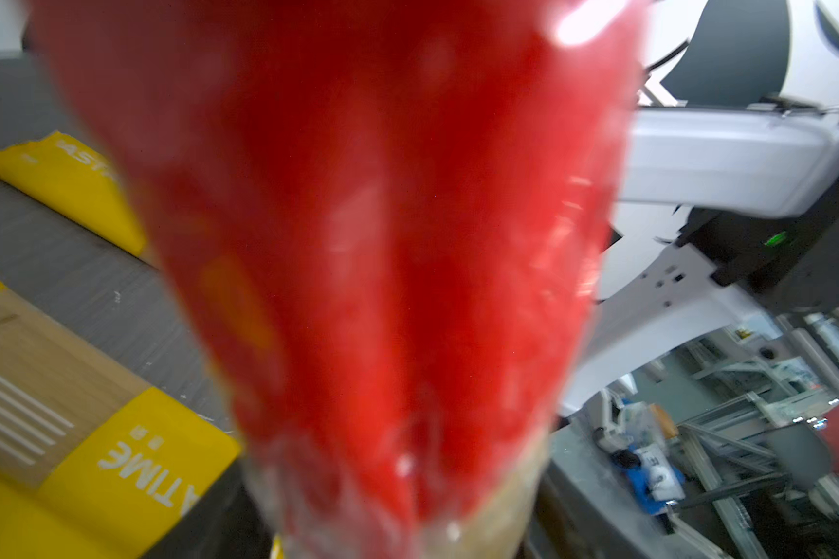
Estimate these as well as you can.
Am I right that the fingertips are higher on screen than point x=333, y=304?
no
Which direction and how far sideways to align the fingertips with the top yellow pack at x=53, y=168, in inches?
13.0 inches to the left
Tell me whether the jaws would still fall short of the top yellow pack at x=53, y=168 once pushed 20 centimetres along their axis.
yes
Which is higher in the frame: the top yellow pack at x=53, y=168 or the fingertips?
the top yellow pack at x=53, y=168
